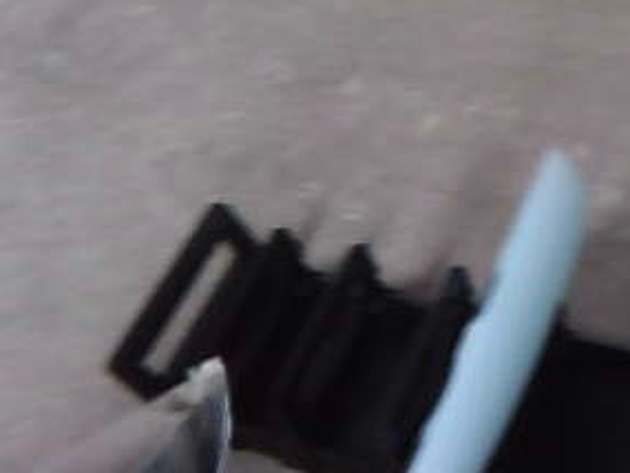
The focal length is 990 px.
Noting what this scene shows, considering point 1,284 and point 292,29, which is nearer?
point 1,284

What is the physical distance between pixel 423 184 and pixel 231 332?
0.171 meters

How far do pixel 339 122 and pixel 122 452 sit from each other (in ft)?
2.060

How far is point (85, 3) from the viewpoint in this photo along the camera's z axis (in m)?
0.933

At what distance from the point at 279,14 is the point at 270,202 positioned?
198 mm

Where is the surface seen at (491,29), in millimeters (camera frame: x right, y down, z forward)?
(130, -153, 724)

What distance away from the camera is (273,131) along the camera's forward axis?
746 mm

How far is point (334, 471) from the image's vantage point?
0.553 metres

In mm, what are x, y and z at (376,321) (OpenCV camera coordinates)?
(37, 51, 595)

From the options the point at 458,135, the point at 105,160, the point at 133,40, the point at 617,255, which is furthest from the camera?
the point at 133,40

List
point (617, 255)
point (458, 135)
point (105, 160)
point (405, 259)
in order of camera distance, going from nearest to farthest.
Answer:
point (617, 255)
point (405, 259)
point (458, 135)
point (105, 160)

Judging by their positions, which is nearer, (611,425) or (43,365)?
(611,425)

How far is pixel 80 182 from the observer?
790 mm

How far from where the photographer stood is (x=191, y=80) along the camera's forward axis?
81.7 centimetres

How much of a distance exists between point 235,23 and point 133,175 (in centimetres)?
16.1

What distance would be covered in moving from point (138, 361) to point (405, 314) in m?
0.151

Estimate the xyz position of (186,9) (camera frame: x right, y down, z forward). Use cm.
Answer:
(-10.8, -19.4, 87.4)

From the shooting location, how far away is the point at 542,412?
20.51 inches

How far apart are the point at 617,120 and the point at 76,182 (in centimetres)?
40.9

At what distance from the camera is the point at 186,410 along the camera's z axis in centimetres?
11.7

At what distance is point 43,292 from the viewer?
734 mm

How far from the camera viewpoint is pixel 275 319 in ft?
1.961
